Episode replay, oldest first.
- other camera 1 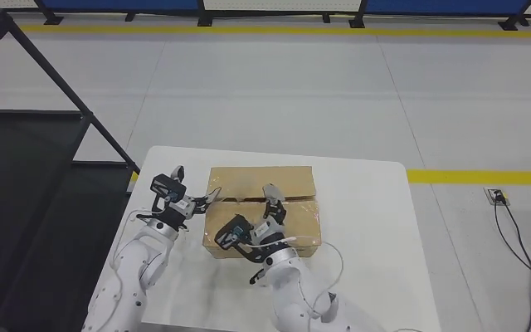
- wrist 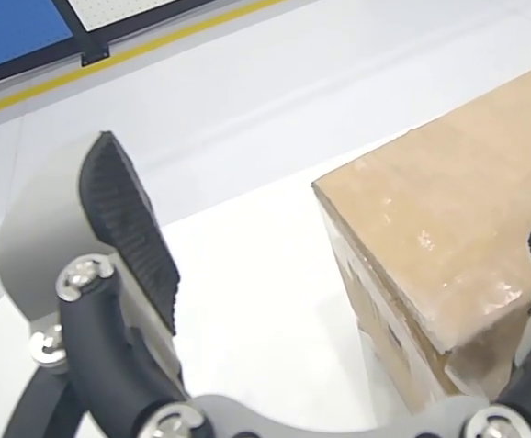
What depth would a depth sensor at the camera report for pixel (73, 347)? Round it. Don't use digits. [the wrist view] eight centimetres
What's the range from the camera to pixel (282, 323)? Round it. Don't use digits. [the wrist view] thirty-seven centimetres
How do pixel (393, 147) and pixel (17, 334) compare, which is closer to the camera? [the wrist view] pixel (393, 147)
